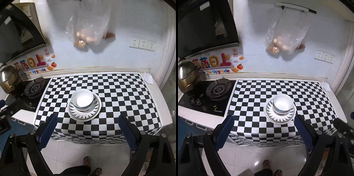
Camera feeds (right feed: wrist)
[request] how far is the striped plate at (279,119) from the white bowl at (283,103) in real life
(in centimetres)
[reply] 10.1 centimetres
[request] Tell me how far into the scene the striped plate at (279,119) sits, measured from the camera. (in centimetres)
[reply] 45.4 centimetres
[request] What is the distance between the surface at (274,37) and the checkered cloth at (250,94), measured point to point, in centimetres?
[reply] 47.0 centimetres
